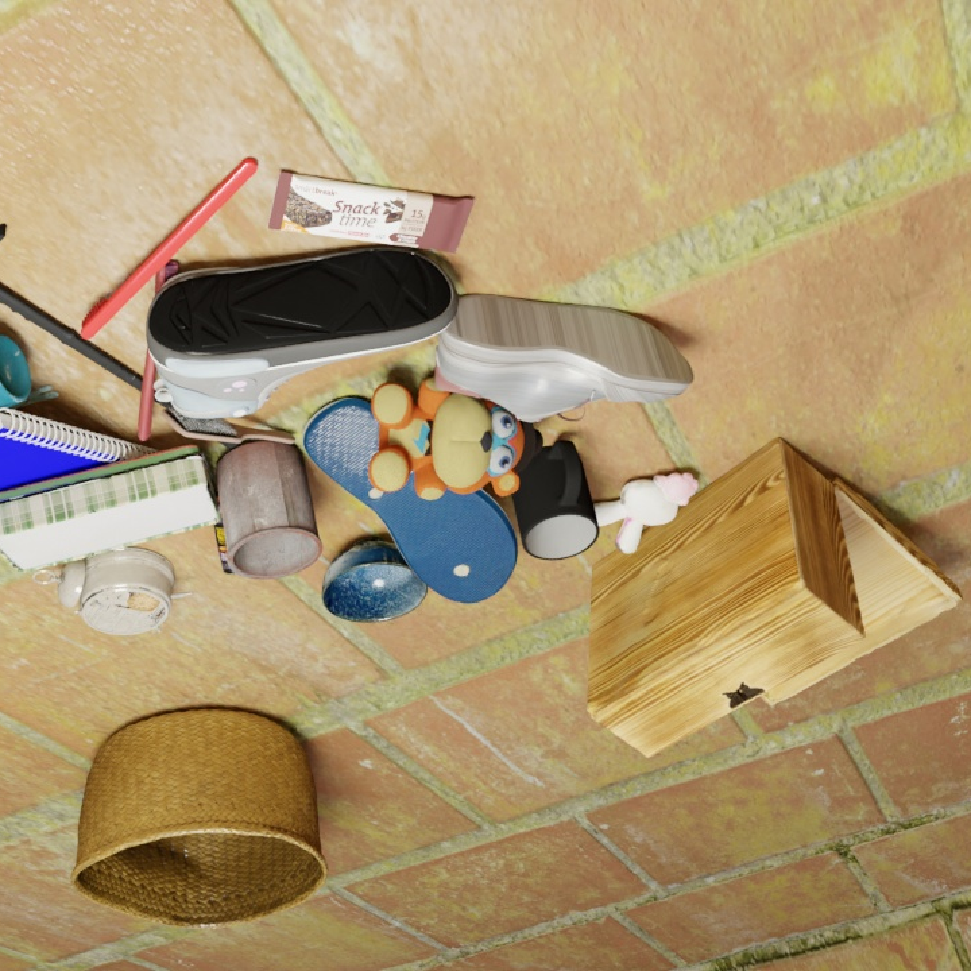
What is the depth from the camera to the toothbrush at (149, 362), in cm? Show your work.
Edge pixels: (170, 260), (139, 440)
Physical span across the view ≈ 15.7 cm
Apparent span = √((170 - 139)² + (440 - 260)²) = 183 px
Focal length ≈ 1240 px
Depth = focal length · physical span / apparent span = 1240 · 15.7 / 183 = 106.4 cm
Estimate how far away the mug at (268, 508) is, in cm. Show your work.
Edge pixels: (268, 439), (268, 578)
Physical span across the view ≈ 13.4 cm
Apparent span = 578 - 439 = 139 px
Depth = focal length · physical span / apparent span = 1240 · 13.4 / 139 = 119.5 cm
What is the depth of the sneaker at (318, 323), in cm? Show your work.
Edge pixels: (147, 349), (458, 305)
Physical span across the view ≈ 26.7 cm
Apparent span = √((458 - 147)² + (349 - 305)²) = 314 px
Depth = focal length · physical span / apparent span = 1240 · 26.7 / 314 = 105.4 cm
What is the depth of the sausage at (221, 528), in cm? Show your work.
Edge pixels: (217, 492), (233, 574)
Physical span across the view ≈ 8.6 cm
Apparent span = √((233 - 217)² + (574 - 492)²) = 84 px
Depth = focal length · physical span / apparent span = 1240 · 8.6 / 84 = 127.0 cm
